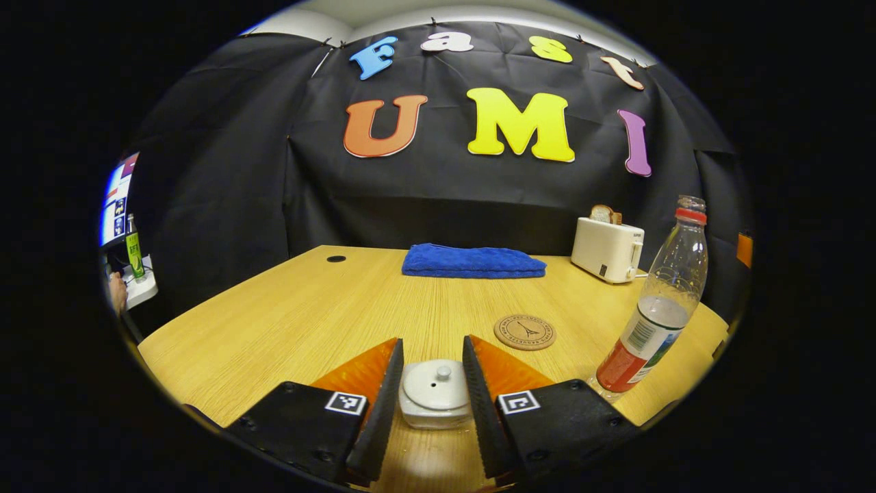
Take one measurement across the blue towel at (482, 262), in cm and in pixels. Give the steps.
Physical size ≈ 33.3 cm
Endpoints: (404, 259), (546, 266)
Apparent size = sqrt((546 - 404)^2 + (266 - 259)^2) = 142 px
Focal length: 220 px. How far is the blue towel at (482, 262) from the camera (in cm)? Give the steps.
Depth = focal length * physical size / apparent size = 220 * 33.3 / 142 = 51.6 cm
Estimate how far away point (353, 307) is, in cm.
32.2
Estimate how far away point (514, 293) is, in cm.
38.9
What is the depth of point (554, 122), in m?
0.500
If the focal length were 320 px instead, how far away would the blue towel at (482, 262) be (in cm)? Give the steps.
Depth = focal length * physical size / apparent size = 320 * 33.3 / 142 = 75.0 cm
